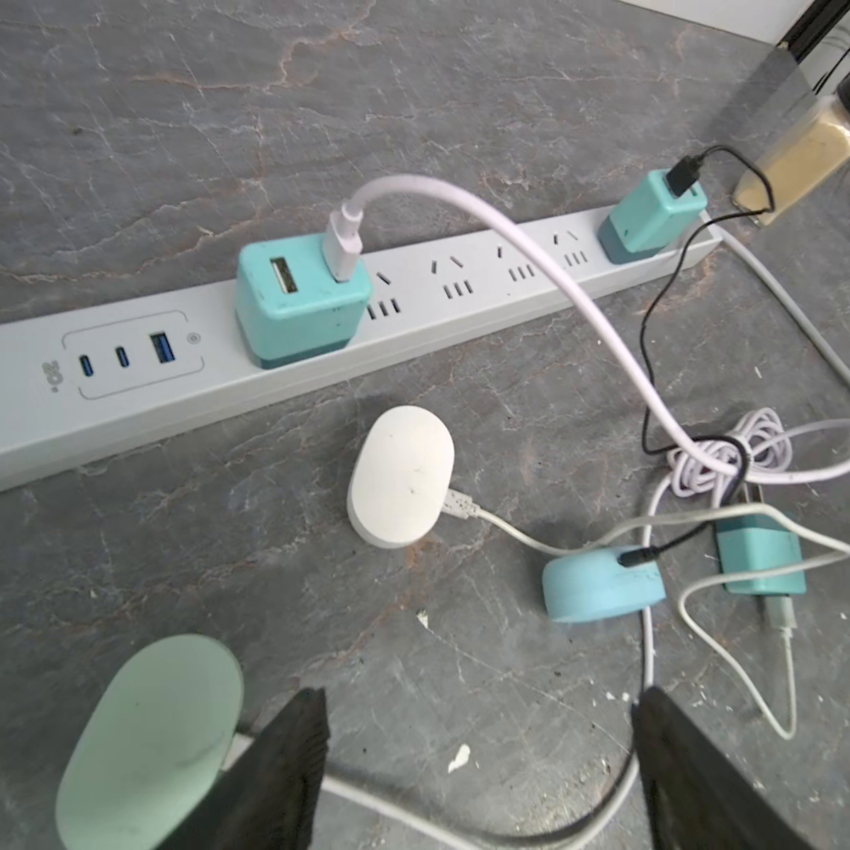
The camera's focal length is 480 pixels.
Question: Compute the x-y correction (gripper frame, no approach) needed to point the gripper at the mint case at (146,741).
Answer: The gripper should go 101 millimetres to the left and 57 millimetres down.

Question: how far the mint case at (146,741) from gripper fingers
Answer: 120 millimetres in a straight line.

